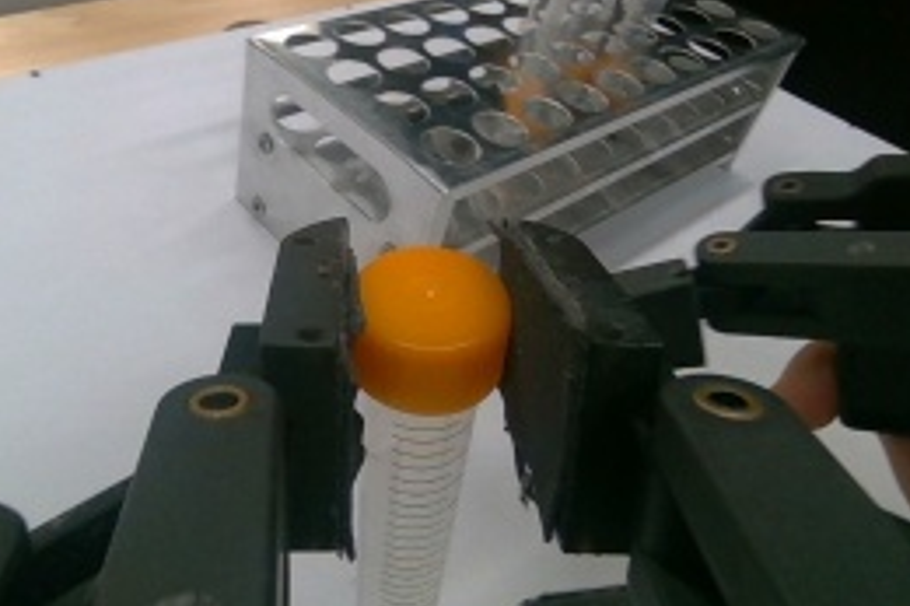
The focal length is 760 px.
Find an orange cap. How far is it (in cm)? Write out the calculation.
Location: (432, 327)
Edge pixels: (363, 323), (509, 339)
Apparent span = √((509 - 363)² + (339 - 323)²) = 147 px
Actual span ≈ 1.7 cm
Depth = focal length × actual span / apparent span = 760 × 1.7 / 147 = 8.8 cm
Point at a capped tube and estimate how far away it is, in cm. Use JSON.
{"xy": [418, 432], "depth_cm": 9.1}
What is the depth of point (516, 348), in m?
0.090
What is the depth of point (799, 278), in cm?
13.5
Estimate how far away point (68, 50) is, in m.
0.424
